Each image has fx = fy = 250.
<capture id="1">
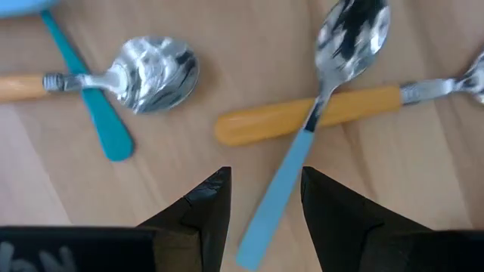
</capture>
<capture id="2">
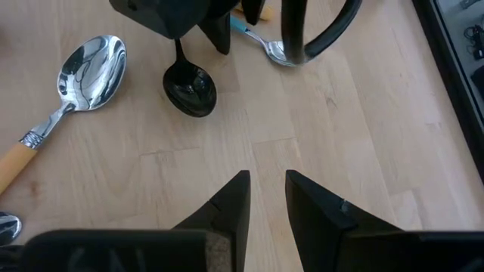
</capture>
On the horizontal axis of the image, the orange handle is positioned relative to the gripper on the left.
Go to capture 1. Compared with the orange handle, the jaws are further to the right in the image.
